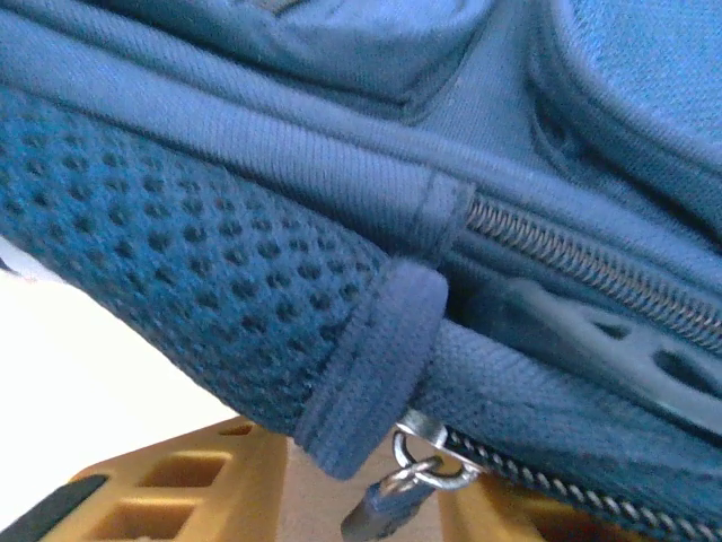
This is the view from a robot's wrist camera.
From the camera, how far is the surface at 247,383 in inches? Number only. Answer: 2.5
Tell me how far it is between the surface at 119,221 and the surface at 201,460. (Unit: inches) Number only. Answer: 1.6
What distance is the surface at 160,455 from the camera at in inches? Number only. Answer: 2.8
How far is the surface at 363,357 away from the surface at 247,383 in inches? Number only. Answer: 0.7
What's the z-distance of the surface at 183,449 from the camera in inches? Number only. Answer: 2.9
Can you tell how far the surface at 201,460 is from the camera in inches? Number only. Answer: 2.8
